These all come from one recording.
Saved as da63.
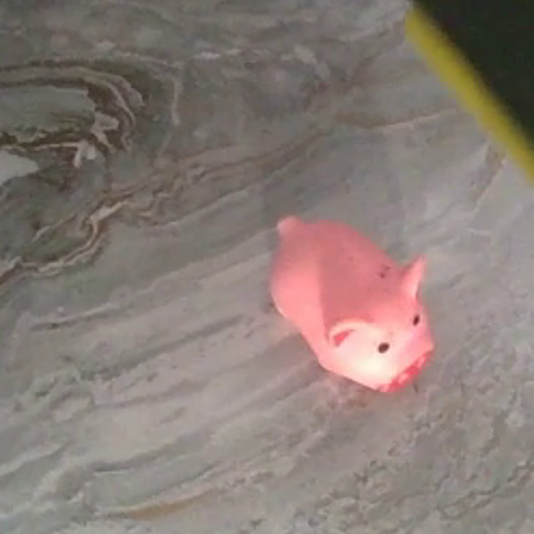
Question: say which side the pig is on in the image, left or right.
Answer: right

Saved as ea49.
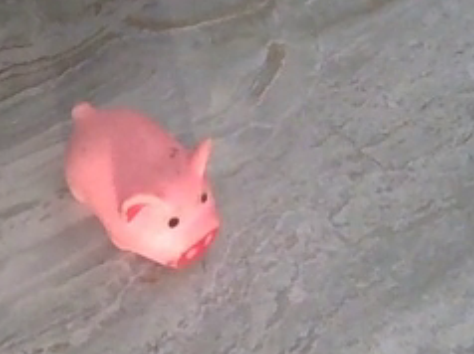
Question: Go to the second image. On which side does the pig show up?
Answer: left

